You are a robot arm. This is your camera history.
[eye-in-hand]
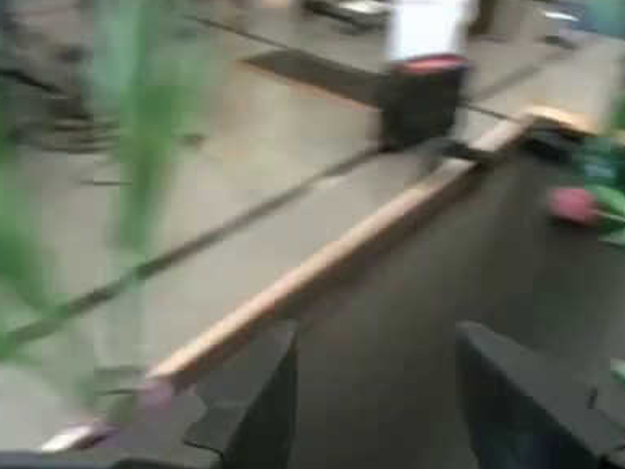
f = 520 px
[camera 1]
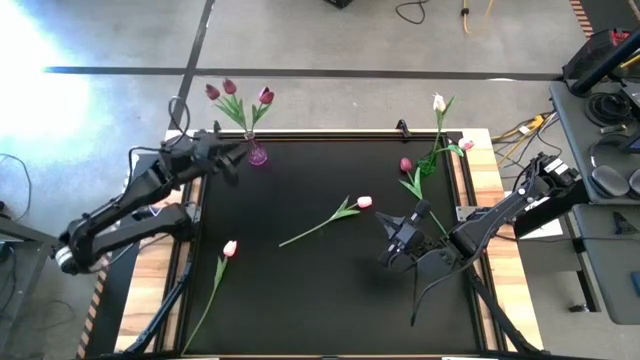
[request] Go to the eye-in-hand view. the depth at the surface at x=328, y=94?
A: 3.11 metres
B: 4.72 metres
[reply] A: 3.11 metres
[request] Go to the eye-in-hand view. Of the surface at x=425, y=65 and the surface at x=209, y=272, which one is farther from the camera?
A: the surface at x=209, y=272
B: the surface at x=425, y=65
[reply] B: the surface at x=425, y=65
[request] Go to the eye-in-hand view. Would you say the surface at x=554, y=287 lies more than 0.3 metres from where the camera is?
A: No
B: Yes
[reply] B: Yes
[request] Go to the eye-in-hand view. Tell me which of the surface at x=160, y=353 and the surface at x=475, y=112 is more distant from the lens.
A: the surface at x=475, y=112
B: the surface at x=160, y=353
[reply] A: the surface at x=475, y=112
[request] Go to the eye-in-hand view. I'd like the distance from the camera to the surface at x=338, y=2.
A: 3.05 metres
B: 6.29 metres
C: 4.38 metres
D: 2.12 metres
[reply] C: 4.38 metres
